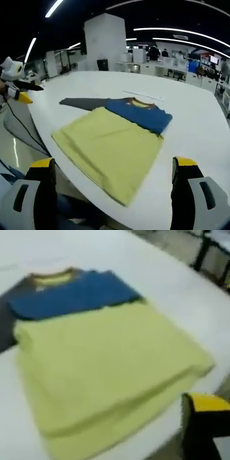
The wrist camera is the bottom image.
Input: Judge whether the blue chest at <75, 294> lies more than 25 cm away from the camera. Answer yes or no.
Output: yes
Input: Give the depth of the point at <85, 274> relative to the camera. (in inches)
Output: 21.6
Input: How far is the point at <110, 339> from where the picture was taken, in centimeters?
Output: 40.5
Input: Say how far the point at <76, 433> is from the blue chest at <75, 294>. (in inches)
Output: 12.6
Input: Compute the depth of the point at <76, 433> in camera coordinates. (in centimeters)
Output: 27.0
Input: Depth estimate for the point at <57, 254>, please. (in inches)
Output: 24.2
